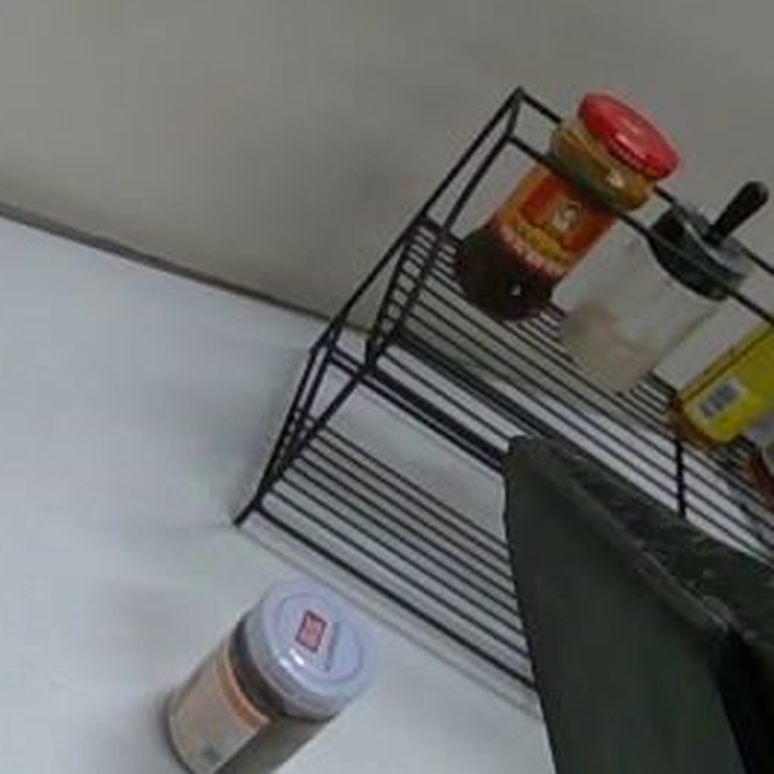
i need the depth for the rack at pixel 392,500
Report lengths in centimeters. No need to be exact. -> ~75 centimeters
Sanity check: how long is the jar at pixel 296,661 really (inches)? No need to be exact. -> ~4 inches
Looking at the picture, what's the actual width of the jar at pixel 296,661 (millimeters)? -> ~59 millimeters
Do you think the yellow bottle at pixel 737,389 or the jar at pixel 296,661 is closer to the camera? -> the jar
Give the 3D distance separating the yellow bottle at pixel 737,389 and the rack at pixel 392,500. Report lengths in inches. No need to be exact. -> ~9 inches
